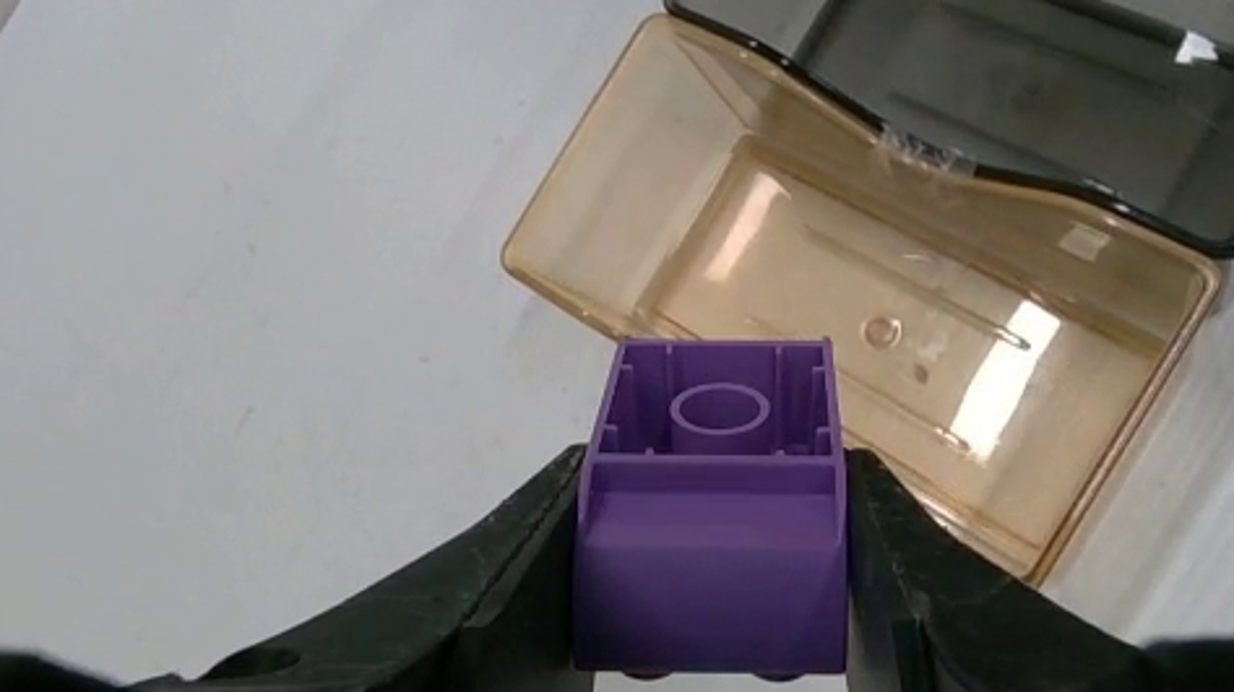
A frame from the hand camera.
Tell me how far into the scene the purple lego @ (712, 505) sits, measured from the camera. Approx. 12.1 centimeters.
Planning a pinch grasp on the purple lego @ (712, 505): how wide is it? Approx. 3.2 centimeters.
